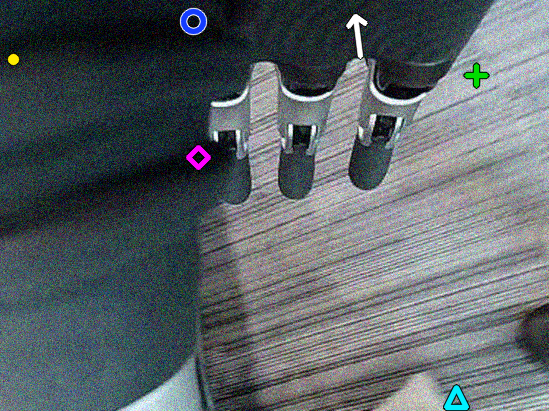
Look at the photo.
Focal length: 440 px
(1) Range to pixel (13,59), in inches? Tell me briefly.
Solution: Looks like 1.7in.
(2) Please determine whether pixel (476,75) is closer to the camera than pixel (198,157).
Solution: no
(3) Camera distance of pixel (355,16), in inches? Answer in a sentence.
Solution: The depth is 3.1in.
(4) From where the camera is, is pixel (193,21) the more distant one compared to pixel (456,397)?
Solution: no
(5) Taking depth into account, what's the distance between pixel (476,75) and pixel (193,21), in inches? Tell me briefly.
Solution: Estimated: 19.6in.
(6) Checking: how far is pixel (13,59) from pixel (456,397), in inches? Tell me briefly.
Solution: Looks like 16.8in.
